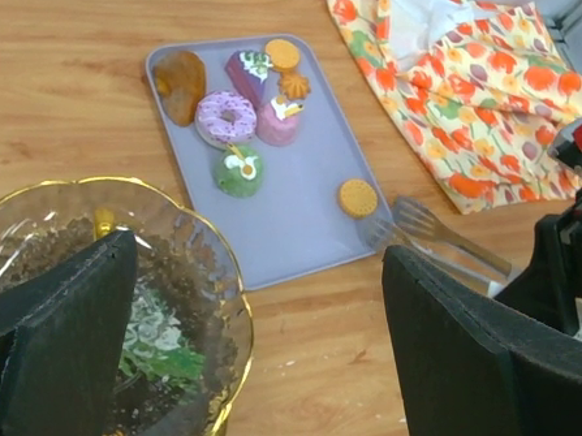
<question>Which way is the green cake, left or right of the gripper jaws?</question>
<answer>Left</answer>
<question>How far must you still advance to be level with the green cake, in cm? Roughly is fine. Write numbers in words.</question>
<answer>Thirty centimetres</answer>
